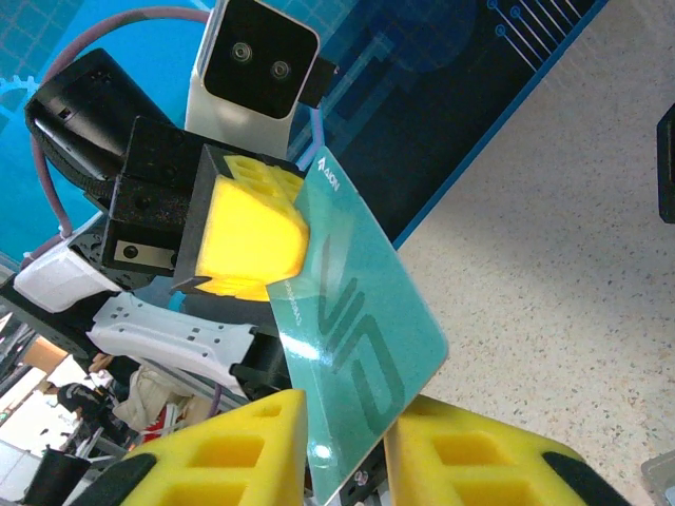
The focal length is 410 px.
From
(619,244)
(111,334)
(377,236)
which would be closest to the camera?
(377,236)

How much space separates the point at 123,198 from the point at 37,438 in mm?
5043

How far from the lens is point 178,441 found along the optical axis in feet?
0.22

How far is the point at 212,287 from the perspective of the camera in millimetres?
148

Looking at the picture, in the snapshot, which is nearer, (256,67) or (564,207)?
(256,67)

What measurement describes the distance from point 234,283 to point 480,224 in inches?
17.74

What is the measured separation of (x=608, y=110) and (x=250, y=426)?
53.7 cm

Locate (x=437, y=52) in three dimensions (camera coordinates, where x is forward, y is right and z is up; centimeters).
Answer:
(67.7, 16.2, 33.9)

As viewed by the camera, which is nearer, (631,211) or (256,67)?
(256,67)

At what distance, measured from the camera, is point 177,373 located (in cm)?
67.6

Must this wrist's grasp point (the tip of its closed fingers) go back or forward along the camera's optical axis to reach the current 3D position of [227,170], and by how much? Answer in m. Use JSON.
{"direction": "forward", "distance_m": 0.046}

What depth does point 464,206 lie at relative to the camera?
596 mm

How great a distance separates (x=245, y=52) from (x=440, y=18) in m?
0.61

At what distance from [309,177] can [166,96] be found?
0.57 metres

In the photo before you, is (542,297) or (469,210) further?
(469,210)

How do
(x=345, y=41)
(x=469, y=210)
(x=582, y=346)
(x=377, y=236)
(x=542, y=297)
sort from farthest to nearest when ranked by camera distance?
(x=345, y=41) → (x=469, y=210) → (x=542, y=297) → (x=582, y=346) → (x=377, y=236)

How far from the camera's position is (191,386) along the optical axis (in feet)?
2.27

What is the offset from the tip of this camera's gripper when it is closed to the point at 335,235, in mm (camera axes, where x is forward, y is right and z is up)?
(19, -2, 40)

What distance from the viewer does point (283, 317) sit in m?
0.13

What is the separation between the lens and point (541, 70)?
0.69 meters

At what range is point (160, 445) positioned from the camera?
0.07 m

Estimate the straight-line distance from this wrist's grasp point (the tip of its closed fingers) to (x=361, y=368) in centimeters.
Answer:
1.1

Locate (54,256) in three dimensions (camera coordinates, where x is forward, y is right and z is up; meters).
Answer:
(0.366, -0.255, 0.000)

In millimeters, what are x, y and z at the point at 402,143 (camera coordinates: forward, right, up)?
(712, 109, 196)

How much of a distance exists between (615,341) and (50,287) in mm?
493

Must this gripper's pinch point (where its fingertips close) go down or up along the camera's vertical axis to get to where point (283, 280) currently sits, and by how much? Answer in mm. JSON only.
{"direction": "up", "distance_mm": 27}

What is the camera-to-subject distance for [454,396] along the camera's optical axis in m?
0.38
